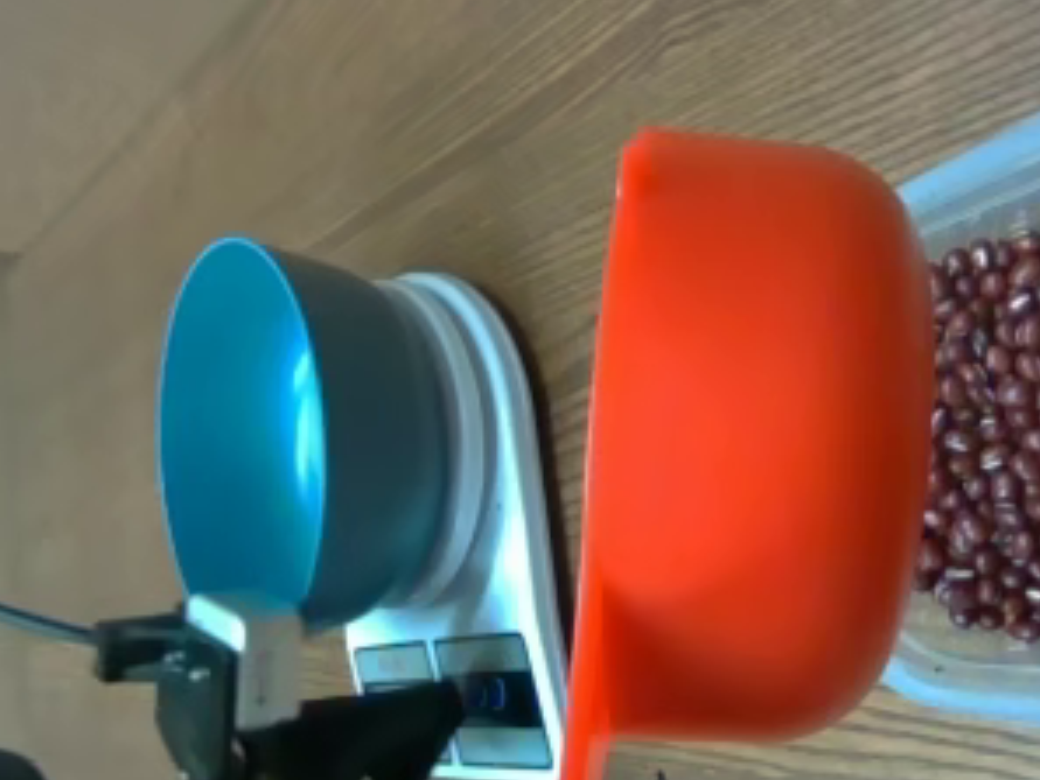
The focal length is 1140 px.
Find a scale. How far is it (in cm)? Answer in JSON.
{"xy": [474, 624], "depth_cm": 46.7}
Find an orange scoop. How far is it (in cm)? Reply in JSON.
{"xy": [761, 337], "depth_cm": 8.8}
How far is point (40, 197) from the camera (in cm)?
91.5
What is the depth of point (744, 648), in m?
0.088
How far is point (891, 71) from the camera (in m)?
0.332
